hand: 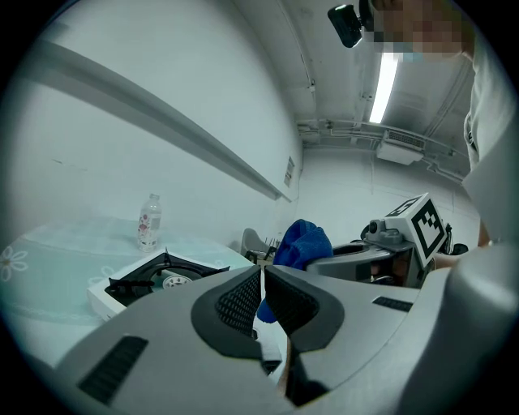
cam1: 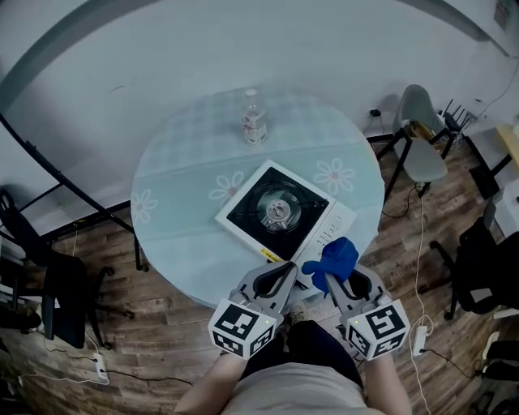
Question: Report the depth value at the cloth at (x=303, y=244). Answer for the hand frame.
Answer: 0.4 ft

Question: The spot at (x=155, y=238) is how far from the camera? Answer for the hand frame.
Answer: 1.3 ft

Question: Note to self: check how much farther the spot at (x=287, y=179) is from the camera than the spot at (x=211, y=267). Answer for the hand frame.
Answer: 6.6 ft

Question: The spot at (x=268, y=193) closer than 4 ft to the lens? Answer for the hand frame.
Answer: no

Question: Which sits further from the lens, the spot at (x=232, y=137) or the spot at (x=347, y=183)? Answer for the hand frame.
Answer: the spot at (x=347, y=183)

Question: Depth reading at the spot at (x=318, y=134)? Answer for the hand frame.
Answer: 8.0 ft

